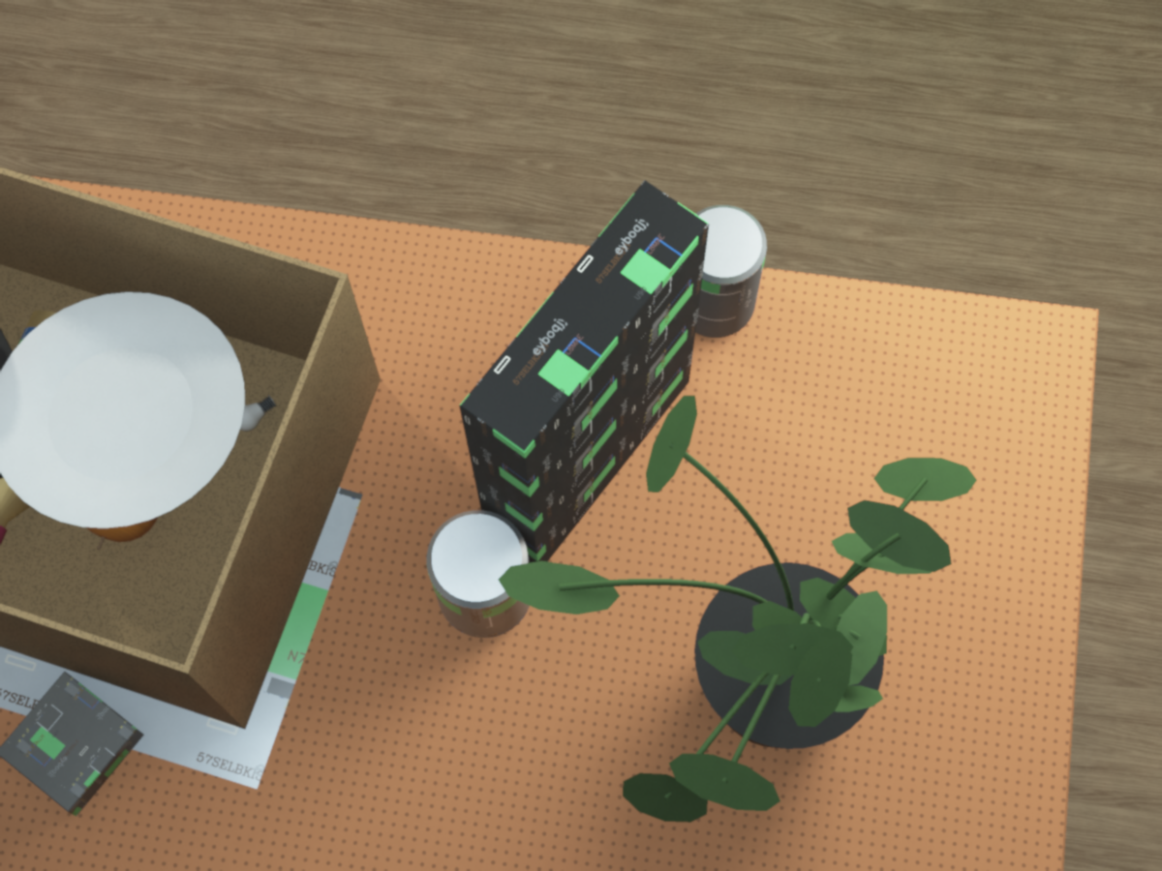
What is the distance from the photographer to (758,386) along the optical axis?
5.212 feet

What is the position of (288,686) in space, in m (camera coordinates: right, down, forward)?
(-0.226, 0.194, 1.516)

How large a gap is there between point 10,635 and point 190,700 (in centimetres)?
13.8

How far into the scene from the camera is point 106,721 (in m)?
1.482

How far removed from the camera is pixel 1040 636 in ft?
4.995

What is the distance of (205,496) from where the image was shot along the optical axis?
5.120 feet

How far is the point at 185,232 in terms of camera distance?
1.400 m

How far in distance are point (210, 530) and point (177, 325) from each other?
19.0cm

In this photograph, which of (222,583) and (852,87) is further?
(852,87)

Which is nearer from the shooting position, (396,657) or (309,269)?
(309,269)

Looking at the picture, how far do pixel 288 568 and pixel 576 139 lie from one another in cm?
122.6

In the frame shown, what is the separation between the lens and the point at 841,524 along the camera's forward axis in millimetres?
1552

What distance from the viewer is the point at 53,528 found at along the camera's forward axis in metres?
1.554

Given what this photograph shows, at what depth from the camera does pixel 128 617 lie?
1.531m

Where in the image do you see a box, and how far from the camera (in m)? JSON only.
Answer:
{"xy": [70, 743], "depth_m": 1.477}

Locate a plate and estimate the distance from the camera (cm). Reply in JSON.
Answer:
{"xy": [118, 409], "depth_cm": 142.7}

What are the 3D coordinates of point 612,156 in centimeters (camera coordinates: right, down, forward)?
(4.1, -36.6, 257.6)

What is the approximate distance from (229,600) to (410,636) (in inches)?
8.54
